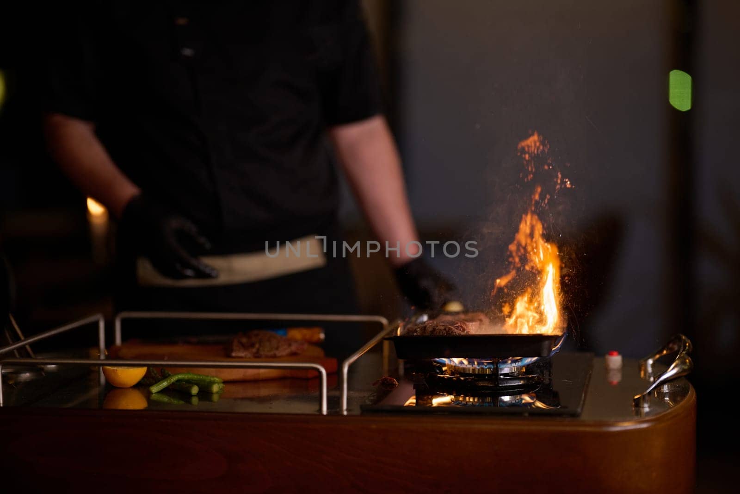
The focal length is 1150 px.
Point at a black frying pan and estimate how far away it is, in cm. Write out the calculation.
Pixel: (474, 345)
Edges: (387, 339), (557, 345)
Size in the image = √((557 − 387)² + (345 − 339)²) = 170 px
Physical size ≈ 25.0 cm
Distance = focal length × physical size / size in the image = 1150 × 25.0 / 170 = 169.1 cm
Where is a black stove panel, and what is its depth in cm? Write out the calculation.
Pixel: (492, 395)
Edges: (361, 408), (588, 384)
Size in the image = √((588 − 361)² + (408 − 384)²) = 228 px
Physical size ≈ 33.8 cm
Distance = focal length × physical size / size in the image = 1150 × 33.8 / 228 = 170.5 cm
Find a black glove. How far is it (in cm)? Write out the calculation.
Pixel: (164, 239)
Edges: (125, 207), (215, 277)
Size in the image = √((215 − 125)² + (277 − 207)²) = 114 px
Physical size ≈ 23.0 cm
Distance = focal length × physical size / size in the image = 1150 × 23.0 / 114 = 232.0 cm
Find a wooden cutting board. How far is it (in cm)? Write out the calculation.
Pixel: (221, 355)
Edges: (108, 351), (335, 369)
Size in the image = √((335 − 108)² + (369 − 351)²) = 228 px
Physical size ≈ 38.8 cm
Distance = focal length × physical size / size in the image = 1150 × 38.8 / 228 = 195.7 cm
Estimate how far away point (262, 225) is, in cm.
245.0
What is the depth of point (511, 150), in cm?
185.5
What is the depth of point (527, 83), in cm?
185.6
